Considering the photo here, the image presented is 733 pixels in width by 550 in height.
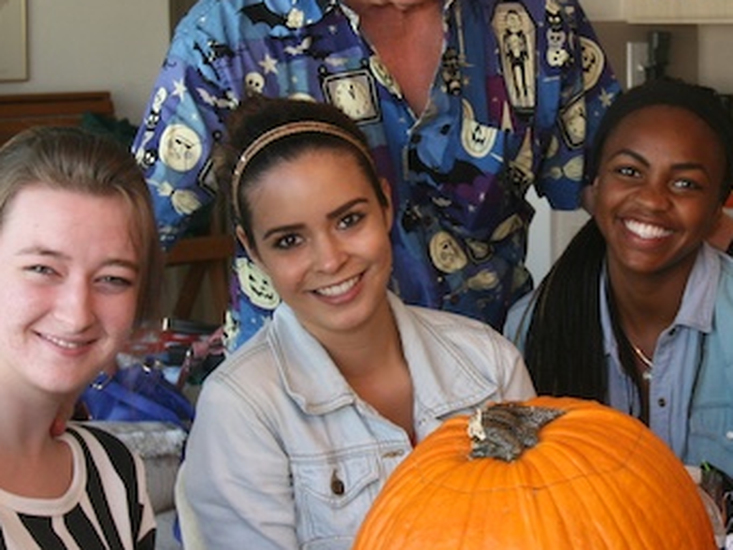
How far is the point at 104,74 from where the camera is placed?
5.87 metres

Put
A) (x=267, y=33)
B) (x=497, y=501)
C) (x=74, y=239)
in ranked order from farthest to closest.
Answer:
(x=267, y=33) → (x=74, y=239) → (x=497, y=501)

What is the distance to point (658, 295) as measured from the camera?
2217 millimetres

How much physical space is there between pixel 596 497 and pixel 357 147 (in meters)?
0.70

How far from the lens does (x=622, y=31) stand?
553 centimetres

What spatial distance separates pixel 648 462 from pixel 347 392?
55cm

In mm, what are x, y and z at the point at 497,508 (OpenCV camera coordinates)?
(97, 172, 1232)

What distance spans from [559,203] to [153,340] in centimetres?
179

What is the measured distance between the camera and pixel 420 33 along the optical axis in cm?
234

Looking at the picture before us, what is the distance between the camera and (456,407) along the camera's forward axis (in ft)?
5.97

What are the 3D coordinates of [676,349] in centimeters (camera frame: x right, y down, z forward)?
(41, 10, 218)

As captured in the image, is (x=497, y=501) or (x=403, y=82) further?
(x=403, y=82)

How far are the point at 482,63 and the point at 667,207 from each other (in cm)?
39

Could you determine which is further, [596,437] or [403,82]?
[403,82]

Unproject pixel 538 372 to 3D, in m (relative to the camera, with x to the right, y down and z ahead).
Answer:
(0.23, 0.13, 2.23)

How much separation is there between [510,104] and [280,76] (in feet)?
1.17

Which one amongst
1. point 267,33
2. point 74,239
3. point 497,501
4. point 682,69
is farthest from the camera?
point 682,69

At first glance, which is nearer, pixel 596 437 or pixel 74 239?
pixel 596 437

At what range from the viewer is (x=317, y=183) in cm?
179

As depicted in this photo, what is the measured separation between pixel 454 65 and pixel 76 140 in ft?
2.76

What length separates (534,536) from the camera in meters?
1.21

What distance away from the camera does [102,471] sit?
167 centimetres

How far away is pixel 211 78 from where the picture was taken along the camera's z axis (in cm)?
222
